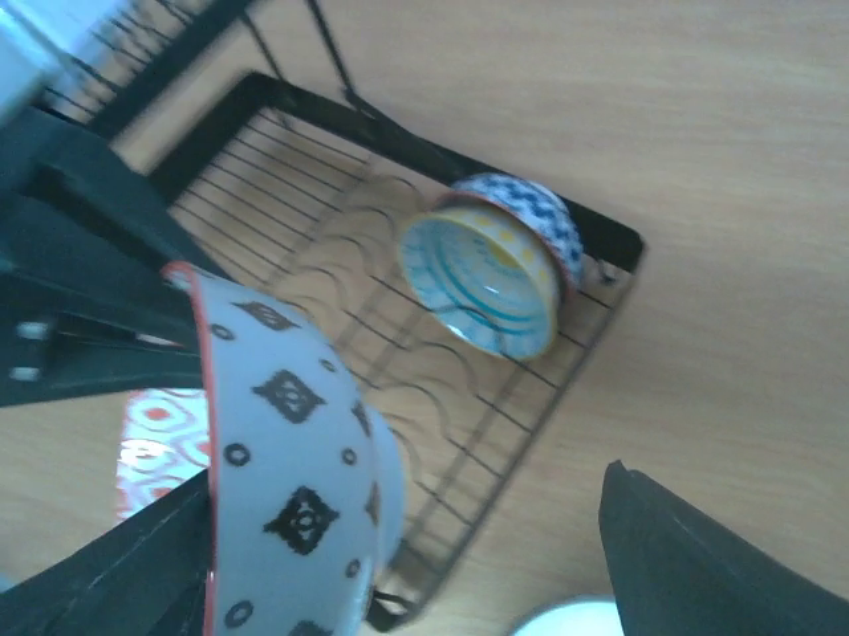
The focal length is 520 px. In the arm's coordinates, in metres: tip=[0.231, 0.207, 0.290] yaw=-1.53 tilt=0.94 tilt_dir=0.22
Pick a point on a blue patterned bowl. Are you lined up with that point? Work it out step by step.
Blue patterned bowl: at (528, 202)
Spot straight below the gripper: (524, 555)
Gap right in the image ≈ 0.025 m
Gap up in the image ≈ 0.186 m
Image right, in the arm's axes = (cos(yaw), sin(yaw)) = (cos(-1.53), sin(-1.53)) = (0.041, -0.999)
Image up, in the arm's axes = (-sin(yaw), cos(yaw)) = (0.999, 0.041)
Move = gap right * image right + gap up * image up = 0.025 * (0.041, -0.999) + 0.186 * (0.999, 0.041) = (0.187, -0.017) m
Goal = tip + move = (0.231, 0.207) + (0.187, -0.017) = (0.418, 0.190) m
Length of the move = sqrt(0.187^2 + (-0.017)^2) = 0.188 m
Lined up (within 0.02 m)? 0.188 >= 0.02, so no
